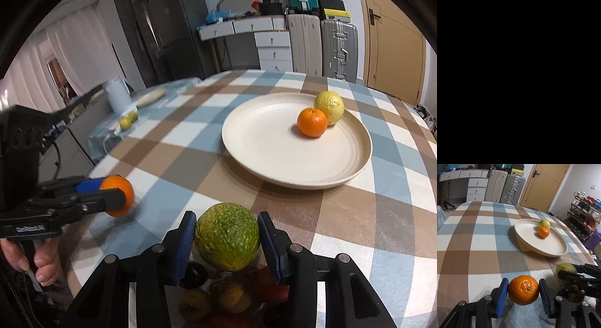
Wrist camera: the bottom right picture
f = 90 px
How far is the plate located at x=530, y=233 from me, looking through this camera? Use inches.
The depth is 12.2in.
How wide is the orange mandarin located at x=523, y=289, for grasping purposes? Use inches.
Best guess: 1.6in.
How far do you reckon the orange mandarin located at x=523, y=289 is from the plate located at x=530, y=233? Use inches.
My estimate is 9.5in.
